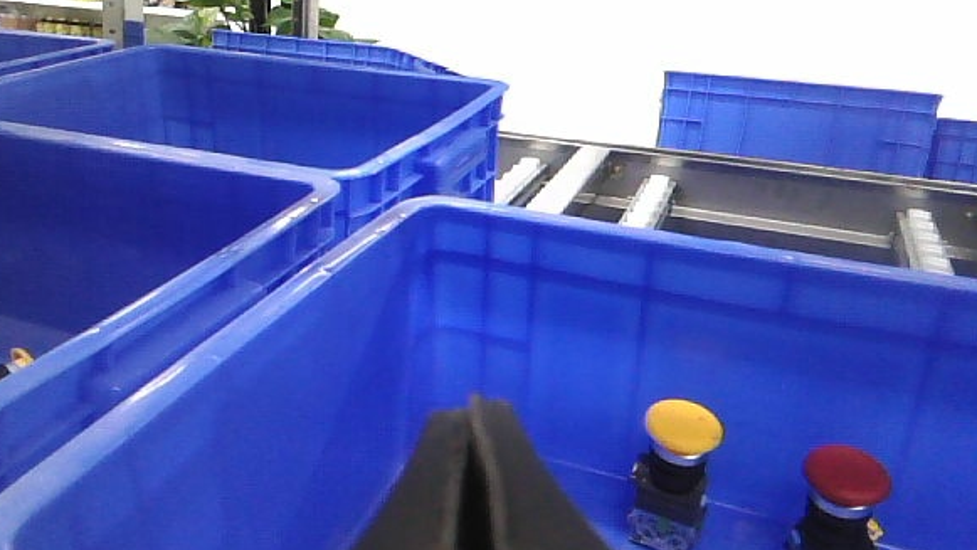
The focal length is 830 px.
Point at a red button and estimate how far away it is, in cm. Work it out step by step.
Pixel: (846, 475)
Edge pixels: (806, 475), (890, 475)
Size in the image = 890 - 806 = 84 px
Actual size ≈ 3.9 cm
Distance = focal length · actual size / size in the image = 830 · 3.9 / 84 = 38.5 cm
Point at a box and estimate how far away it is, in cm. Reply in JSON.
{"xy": [177, 530], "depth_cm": 30.8}
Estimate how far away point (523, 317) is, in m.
0.487
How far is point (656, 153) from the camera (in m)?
1.132
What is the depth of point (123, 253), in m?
0.583
